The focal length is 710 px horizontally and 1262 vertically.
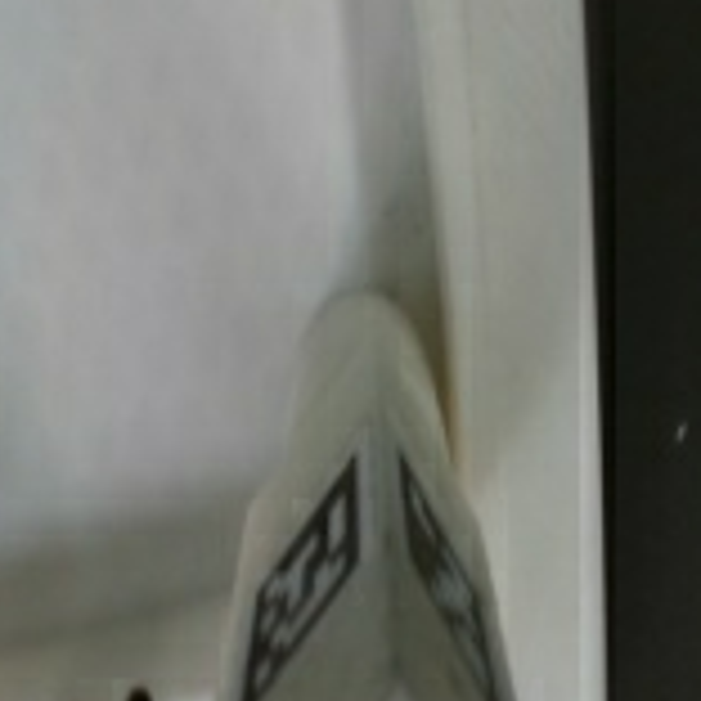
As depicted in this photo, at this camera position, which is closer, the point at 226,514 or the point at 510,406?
the point at 510,406

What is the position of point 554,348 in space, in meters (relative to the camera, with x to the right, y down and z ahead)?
(0.038, 0.000, 0.130)

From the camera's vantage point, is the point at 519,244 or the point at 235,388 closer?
the point at 519,244

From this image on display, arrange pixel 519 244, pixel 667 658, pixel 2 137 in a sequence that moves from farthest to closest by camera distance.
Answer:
1. pixel 667 658
2. pixel 2 137
3. pixel 519 244

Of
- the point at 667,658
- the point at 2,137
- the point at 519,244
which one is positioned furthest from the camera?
the point at 667,658

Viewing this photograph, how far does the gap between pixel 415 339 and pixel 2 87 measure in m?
0.089

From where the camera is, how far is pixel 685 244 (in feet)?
0.524

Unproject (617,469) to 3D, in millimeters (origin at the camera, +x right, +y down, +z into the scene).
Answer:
(65, 16, 168)

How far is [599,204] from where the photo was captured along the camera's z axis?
0.158m

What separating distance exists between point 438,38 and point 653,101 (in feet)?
0.199

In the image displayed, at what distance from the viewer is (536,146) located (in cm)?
12.4

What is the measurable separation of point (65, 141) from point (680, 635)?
15.8 cm

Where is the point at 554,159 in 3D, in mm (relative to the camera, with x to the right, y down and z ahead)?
(36, -19, 125)

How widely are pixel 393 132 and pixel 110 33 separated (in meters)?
0.058

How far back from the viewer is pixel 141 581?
0.167m

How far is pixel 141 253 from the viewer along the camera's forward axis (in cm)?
15.6

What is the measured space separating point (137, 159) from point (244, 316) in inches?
1.12

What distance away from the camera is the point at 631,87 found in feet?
0.506

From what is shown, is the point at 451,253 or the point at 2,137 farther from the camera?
the point at 2,137

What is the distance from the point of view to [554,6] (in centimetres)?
12.1

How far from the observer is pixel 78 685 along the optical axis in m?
0.167

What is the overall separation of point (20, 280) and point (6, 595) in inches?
1.64

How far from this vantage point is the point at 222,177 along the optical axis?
154 mm
